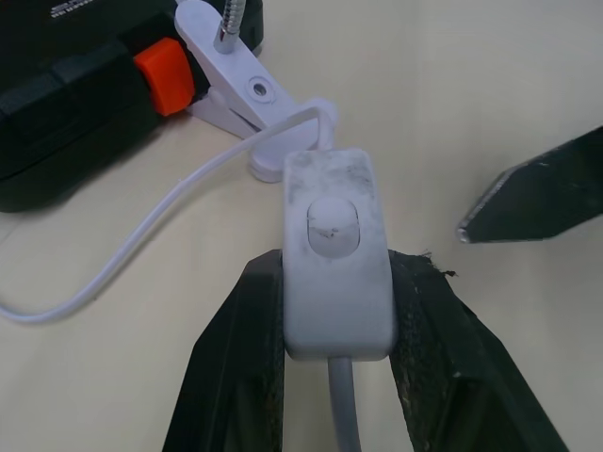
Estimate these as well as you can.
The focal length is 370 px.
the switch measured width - 11 mm.
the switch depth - 79 mm.
